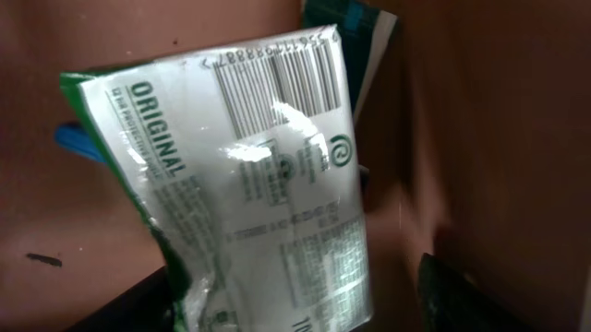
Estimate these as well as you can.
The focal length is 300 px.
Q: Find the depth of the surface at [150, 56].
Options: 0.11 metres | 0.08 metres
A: 0.11 metres
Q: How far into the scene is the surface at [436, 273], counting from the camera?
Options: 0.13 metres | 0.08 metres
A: 0.08 metres
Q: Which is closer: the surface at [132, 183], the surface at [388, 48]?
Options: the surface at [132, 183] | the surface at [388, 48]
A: the surface at [132, 183]
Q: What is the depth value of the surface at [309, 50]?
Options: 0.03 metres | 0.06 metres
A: 0.06 metres
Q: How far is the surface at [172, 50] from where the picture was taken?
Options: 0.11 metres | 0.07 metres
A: 0.11 metres
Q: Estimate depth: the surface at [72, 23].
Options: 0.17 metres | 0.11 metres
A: 0.11 metres
